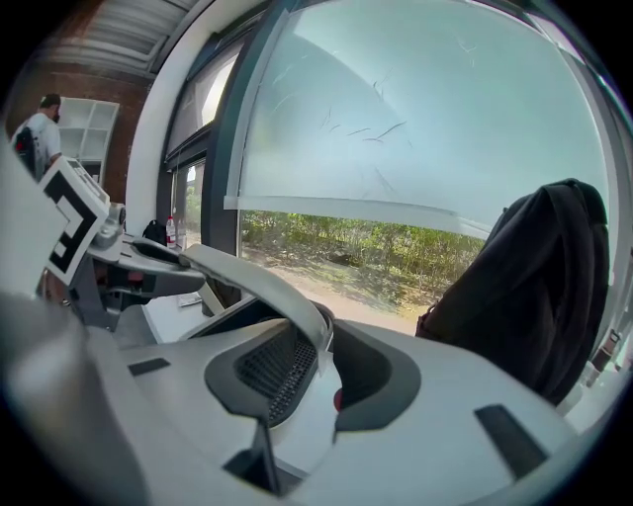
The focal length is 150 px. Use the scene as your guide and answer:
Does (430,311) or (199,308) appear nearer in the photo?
(430,311)

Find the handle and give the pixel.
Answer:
(258, 282)

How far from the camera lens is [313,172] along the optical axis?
1.249 feet

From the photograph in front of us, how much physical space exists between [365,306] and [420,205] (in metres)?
0.320

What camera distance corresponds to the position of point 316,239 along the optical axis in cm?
45.6

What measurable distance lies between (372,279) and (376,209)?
0.198 meters

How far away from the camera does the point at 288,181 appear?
0.417 metres

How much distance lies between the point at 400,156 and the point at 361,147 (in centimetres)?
9.5

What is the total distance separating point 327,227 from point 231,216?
36.5 centimetres

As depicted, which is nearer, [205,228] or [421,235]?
[421,235]

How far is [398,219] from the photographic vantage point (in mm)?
315

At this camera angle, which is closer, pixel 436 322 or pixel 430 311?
pixel 436 322

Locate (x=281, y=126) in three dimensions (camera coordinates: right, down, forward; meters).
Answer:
(-0.113, -0.398, 0.401)

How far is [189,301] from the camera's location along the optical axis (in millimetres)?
435

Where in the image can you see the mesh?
[272, 367]

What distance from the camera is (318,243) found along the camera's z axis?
45.5 cm

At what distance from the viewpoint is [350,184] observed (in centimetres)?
34.6

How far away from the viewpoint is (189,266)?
5.40 inches

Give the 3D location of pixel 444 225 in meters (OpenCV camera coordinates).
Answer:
(0.288, -0.052, 0.271)
